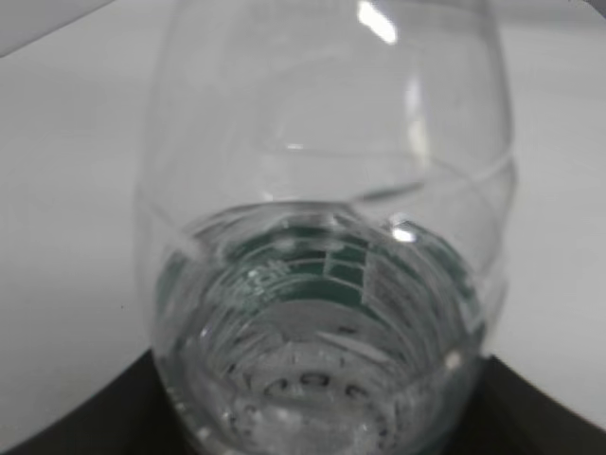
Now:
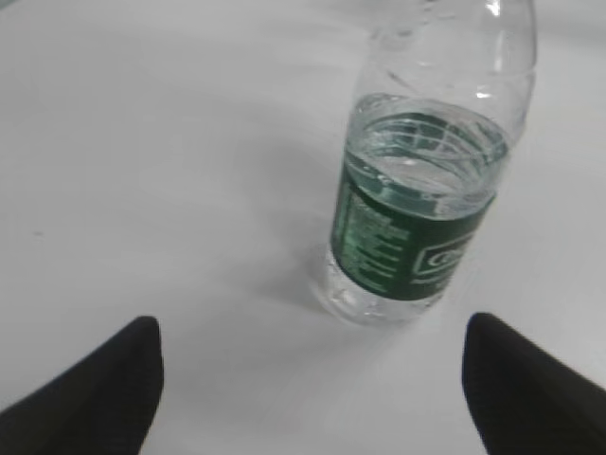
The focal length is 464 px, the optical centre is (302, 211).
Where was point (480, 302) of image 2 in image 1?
out of view
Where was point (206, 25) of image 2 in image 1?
[98, 109]
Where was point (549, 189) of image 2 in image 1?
[560, 276]
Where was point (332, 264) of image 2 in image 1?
out of view
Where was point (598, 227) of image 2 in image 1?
out of view
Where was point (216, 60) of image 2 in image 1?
[102, 150]
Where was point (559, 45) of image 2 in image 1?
[527, 81]
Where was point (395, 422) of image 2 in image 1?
out of view
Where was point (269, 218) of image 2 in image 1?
hidden
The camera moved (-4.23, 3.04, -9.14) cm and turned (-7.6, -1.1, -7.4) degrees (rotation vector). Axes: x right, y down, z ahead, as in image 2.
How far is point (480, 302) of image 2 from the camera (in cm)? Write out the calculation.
Same point in image 1: out of view, so can't triangulate
Depth by eye ≈ 24.0 cm
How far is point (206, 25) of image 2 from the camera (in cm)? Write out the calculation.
Same point in image 1: (98, 109)
Lens distortion: small
Without the rotation = (98, 109) rotated by (7.6, 1.1, 7.4) degrees = (119, 17)
Parallax in x = 119 - 206 = -87 px
Pixels from centre = 119 - 302 = -183 px
Depth = (focal length · move right - pixels from centre · move ahead) / parallax = (464 · (-4.23) - (-183) · (-9.14)) / (-87) = (-1962.72 - 1672.62) / (-87) = -3635.34 / (-87) = 41.8 cm
